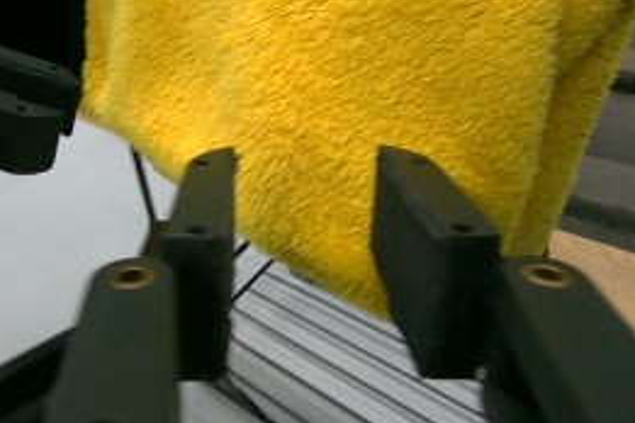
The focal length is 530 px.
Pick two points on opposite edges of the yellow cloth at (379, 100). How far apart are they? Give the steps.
Actual size ≈ 15.5 cm
Edges: (87, 83), (597, 113)
Size in pixels = √((597 - 87)² + (113 - 83)²) = 511 px
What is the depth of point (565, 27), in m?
0.11
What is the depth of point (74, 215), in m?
0.48
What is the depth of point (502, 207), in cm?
10.4
